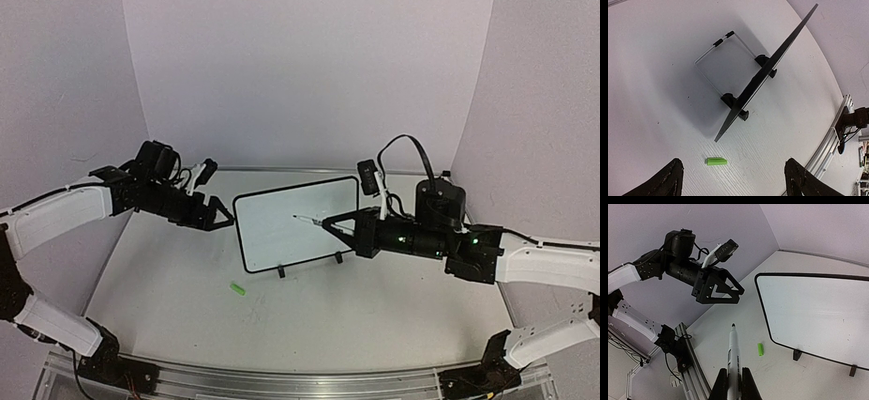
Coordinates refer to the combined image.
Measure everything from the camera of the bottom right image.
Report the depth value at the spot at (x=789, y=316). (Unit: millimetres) Around 291 mm.
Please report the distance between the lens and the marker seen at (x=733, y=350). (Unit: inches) The marker seen at (x=733, y=350) sits about 4.4 in away.
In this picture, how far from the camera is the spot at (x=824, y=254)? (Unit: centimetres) The spot at (x=824, y=254) sits about 57.5 cm away.
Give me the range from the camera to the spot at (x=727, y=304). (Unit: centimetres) About 67.2 cm from the camera.
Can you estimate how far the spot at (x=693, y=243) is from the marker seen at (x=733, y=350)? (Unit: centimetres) The distance is about 28.1 cm.
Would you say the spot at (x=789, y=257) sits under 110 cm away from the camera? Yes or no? Yes
